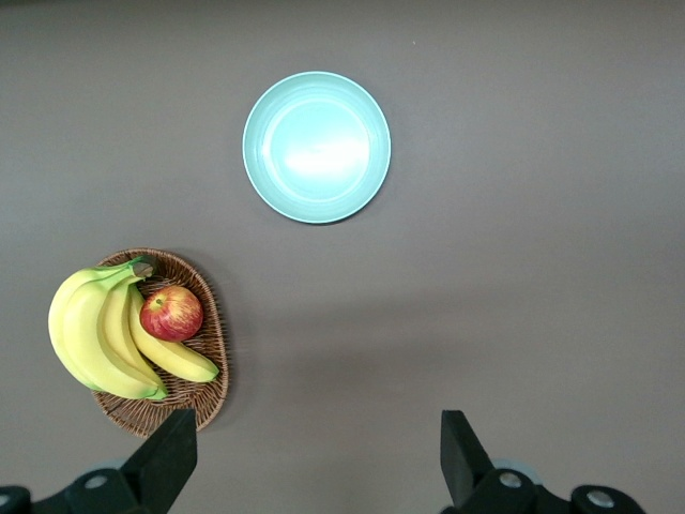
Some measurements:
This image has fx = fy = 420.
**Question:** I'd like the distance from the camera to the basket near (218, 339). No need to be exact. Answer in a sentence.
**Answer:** That's 23 in.

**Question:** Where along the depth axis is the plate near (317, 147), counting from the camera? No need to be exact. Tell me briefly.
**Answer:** Approximately 22 in.

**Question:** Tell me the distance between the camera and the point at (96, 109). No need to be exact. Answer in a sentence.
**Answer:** I'd say 23 in.

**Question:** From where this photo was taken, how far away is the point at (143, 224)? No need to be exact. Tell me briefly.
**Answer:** Roughly 23 in from the viewpoint.

